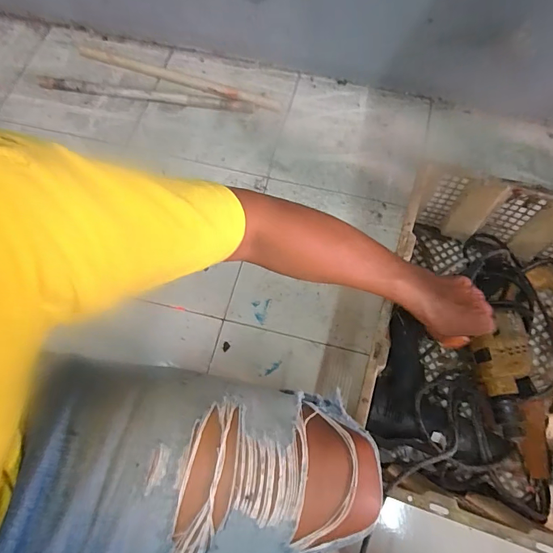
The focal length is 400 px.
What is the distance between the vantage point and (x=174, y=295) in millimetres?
711

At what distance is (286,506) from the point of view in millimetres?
354

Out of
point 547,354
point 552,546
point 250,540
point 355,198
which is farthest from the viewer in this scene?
point 355,198

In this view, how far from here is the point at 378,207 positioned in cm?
76.7

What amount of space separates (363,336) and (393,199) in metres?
0.28

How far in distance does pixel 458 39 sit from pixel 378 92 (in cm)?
17.8

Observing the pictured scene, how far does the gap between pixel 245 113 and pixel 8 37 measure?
0.57m

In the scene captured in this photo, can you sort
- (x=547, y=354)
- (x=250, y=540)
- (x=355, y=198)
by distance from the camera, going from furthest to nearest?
(x=355, y=198) > (x=547, y=354) > (x=250, y=540)

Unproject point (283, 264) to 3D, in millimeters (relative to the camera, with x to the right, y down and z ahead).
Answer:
(8, -14, 420)

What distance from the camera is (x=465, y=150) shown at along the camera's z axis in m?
0.79

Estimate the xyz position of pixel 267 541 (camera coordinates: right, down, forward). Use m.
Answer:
(-0.007, 0.232, 0.357)

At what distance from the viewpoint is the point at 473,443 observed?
0.55 m

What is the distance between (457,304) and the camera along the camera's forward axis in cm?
45.4

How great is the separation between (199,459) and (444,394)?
0.45m

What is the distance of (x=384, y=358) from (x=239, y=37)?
0.79 meters

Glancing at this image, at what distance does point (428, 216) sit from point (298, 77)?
16.77 inches

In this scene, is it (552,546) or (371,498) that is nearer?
(371,498)

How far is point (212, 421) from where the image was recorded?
1.224 feet

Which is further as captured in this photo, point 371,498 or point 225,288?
point 225,288

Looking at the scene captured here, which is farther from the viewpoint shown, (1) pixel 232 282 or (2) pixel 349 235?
(1) pixel 232 282

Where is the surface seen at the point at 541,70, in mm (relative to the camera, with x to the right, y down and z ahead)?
(507, -394, 721)

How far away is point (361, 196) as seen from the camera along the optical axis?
2.560ft

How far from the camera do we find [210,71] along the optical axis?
891 mm
